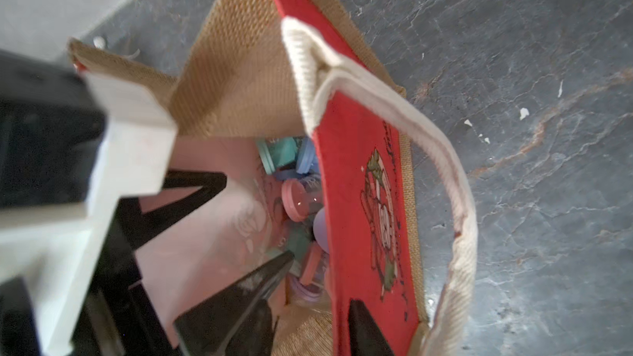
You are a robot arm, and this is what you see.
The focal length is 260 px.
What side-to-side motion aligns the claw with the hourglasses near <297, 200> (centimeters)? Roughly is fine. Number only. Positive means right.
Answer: -2
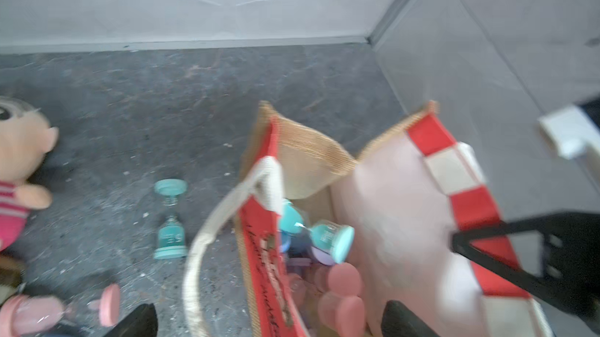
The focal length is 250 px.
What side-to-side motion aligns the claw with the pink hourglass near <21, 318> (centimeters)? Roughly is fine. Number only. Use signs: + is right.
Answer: -26
